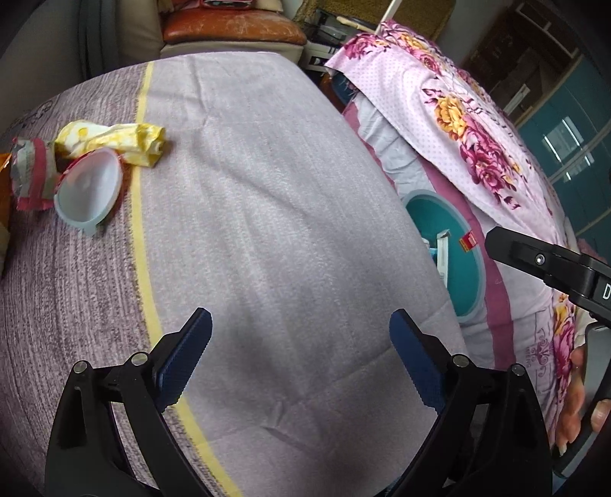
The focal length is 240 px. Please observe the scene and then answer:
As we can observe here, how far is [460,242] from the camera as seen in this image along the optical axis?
0.39 meters

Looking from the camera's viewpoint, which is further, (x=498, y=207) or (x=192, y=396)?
(x=498, y=207)

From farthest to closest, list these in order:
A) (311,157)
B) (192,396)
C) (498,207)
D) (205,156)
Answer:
(498,207)
(311,157)
(205,156)
(192,396)

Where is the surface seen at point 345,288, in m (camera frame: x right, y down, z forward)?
(0.035, 0.030, 0.175)

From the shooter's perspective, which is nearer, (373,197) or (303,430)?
(303,430)

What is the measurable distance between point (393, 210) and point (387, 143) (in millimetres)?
424

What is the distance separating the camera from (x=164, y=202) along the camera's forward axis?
15.9 cm

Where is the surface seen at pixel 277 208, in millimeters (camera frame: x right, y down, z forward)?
(-17, -33, 185)

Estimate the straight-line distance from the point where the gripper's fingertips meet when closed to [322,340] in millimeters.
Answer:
41

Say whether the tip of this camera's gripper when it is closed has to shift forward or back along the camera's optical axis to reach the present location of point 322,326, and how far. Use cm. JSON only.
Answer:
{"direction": "forward", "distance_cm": 2.8}

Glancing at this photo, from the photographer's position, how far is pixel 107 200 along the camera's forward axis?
13.5 cm

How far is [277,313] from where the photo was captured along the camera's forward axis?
0.502 ft

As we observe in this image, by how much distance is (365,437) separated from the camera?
129 mm

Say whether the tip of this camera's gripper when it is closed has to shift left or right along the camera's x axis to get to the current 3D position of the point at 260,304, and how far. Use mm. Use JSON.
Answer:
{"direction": "left", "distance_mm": 25}

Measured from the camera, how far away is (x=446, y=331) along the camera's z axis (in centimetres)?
19.1

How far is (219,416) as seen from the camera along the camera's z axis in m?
0.11

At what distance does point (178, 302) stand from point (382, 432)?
18.0 cm

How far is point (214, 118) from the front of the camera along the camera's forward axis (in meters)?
0.21

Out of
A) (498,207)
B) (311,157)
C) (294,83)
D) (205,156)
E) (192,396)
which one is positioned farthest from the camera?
(498,207)

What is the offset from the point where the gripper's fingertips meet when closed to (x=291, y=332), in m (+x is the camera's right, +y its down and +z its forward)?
(-0.005, 0.021, 0.020)

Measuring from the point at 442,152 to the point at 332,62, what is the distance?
0.47 m

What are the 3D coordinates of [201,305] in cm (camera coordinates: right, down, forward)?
(-6.3, 3.6, 14.0)

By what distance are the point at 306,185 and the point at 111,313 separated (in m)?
0.19

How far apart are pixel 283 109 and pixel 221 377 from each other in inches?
10.96

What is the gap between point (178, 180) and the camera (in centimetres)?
16.9

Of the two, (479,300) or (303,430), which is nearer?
(303,430)

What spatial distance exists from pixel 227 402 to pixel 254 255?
0.10 m
